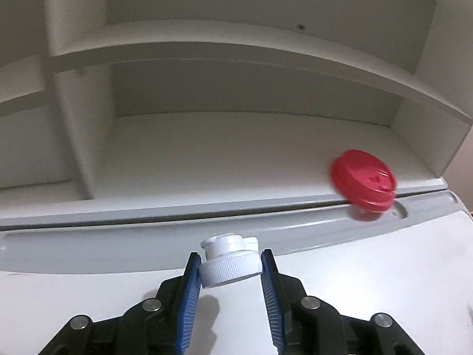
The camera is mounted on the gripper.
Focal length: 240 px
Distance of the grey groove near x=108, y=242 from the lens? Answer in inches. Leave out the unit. 6.6
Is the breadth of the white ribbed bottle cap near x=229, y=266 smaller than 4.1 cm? yes
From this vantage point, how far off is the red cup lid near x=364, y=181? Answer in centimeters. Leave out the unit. 22.3
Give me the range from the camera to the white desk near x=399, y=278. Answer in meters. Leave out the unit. 0.172
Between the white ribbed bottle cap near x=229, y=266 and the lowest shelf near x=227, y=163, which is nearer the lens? white ribbed bottle cap
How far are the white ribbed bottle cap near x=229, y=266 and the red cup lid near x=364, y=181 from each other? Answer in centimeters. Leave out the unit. 19.1
